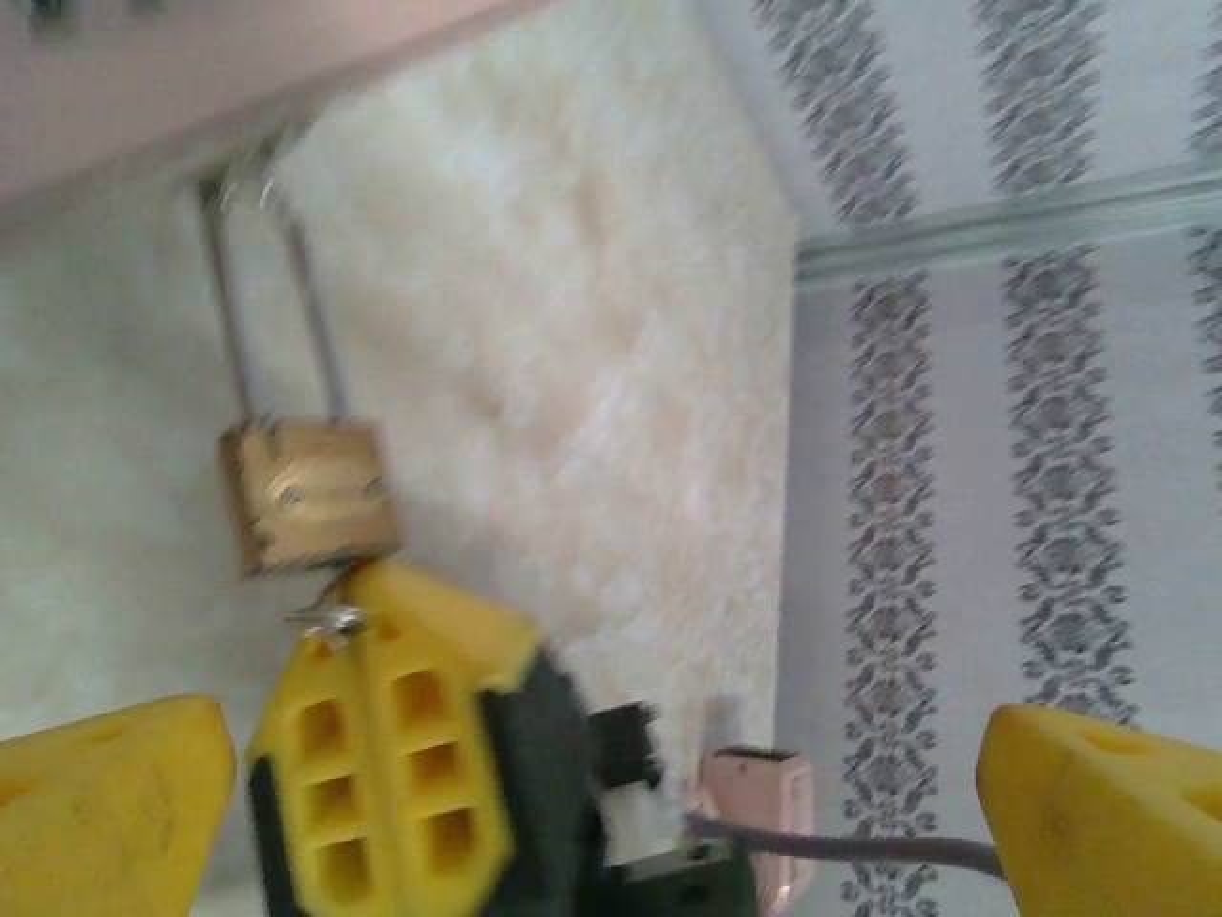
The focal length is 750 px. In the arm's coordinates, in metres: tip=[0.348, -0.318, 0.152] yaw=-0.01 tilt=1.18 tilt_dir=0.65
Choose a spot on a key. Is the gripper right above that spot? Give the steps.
Key: at (329, 618)
Where the gripper would land: (35, 665)
Error right in the image: about 0.012 m
Error up in the image: about 0.012 m
Image right, in the arm's axes = (cos(yaw), sin(yaw)) = (cos(-0.01), sin(-0.01)) = (1.000, -0.010)
Image up, in the arm's axes = (-sin(yaw), cos(yaw)) = (0.010, 1.000)
Move = error right * image right + error up * image up = 0.012 * (1.000, -0.010) + 0.012 * (0.010, 1.000) = (0.012, 0.012) m
Target = tip + move = (0.348, -0.318) + (0.012, 0.012) = (0.360, -0.306) m
Length of the move = sqrt(0.012^2 + 0.012^2) = 0.017 m
Lined up (within 0.02 m)? 0.017 < 0.02, so yes
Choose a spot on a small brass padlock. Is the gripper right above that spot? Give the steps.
Small brass padlock: at (306, 493)
Where the gripper would land: (35, 665)
Error right in the image: about 0.006 m
Error up in the image: about 0.034 m
Image right, in the arm's axes = (cos(yaw), sin(yaw)) = (cos(-0.01), sin(-0.01)) = (1.000, -0.010)
Image up, in the arm's axes = (-sin(yaw), cos(yaw)) = (0.010, 1.000)
Move = error right * image right + error up * image up = 0.006 * (1.000, -0.010) + 0.034 * (0.010, 1.000) = (0.006, 0.034) m
Target = tip + move = (0.348, -0.318) + (0.006, 0.034) = (0.354, -0.284) m
Length of the move = sqrt(0.006^2 + 0.034^2) = 0.035 m
Lined up (within 0.02 m)? 0.035 >= 0.02, so no
